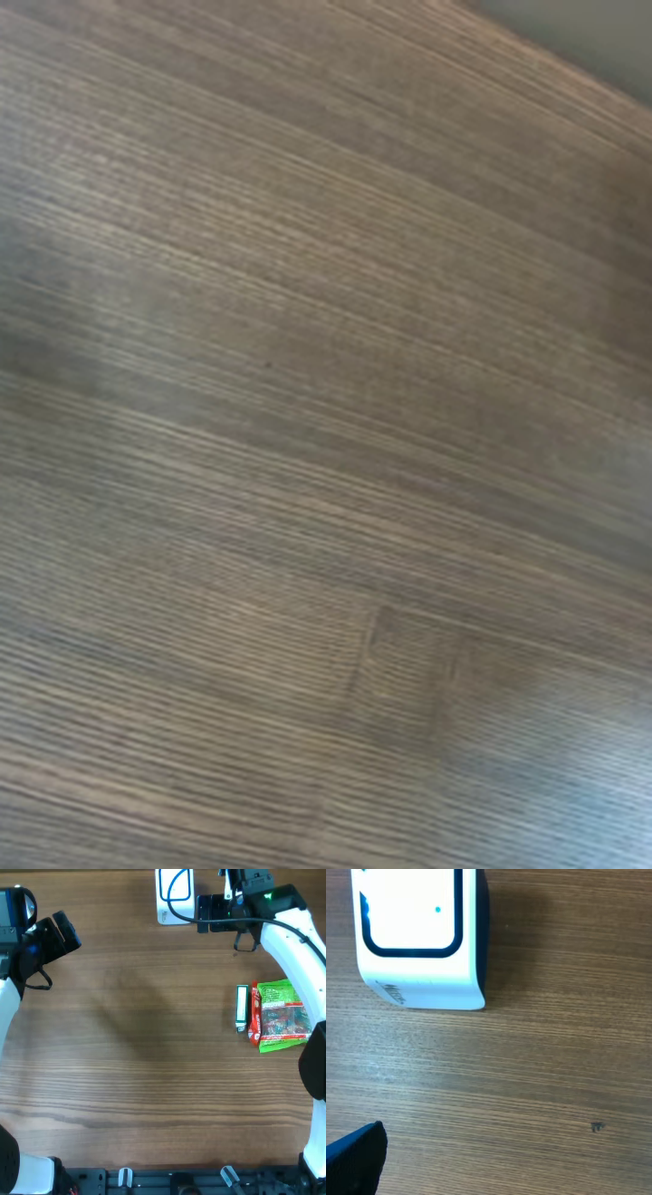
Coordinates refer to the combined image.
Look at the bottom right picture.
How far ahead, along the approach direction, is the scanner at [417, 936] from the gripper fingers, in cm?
13.7
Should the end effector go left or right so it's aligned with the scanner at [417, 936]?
left
